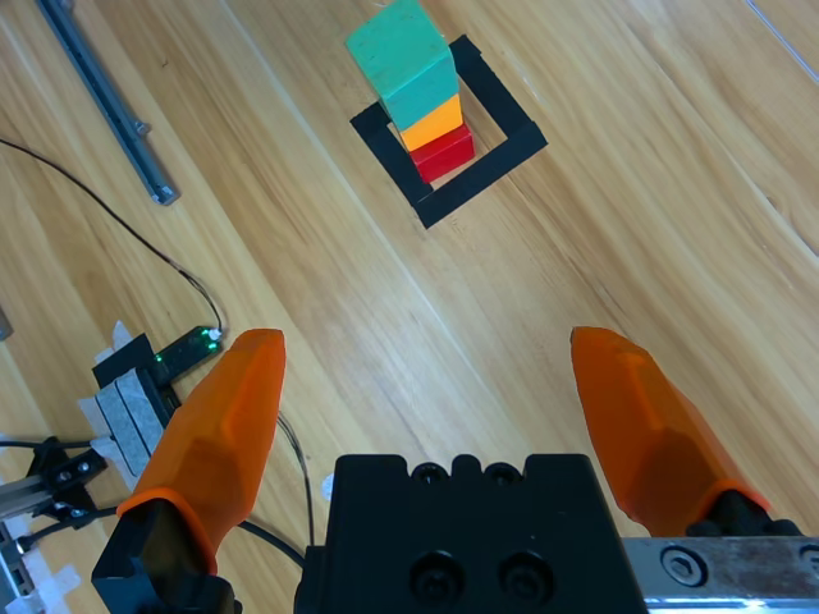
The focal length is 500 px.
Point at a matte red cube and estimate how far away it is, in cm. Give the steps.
Pixel: (451, 150)
Edge pixels: (417, 168), (472, 139)
Apparent span = √((472 - 417)² + (168 - 139)²) = 62 px
Real span ≈ 4.0 cm
Distance = focal length · real span / apparent span = 500 · 4.0 / 62 = 32.3 cm
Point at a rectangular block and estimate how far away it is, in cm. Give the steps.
Pixel: (399, 50)
Edge pixels: (371, 84), (443, 39)
Apparent span = √((443 - 371)² + (84 - 39)²) = 85 px
Real span ≈ 4.0 cm
Distance = focal length · real span / apparent span = 500 · 4.0 / 85 = 23.5 cm
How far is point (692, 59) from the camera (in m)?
0.329
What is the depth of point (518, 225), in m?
0.345
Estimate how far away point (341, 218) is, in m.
0.369
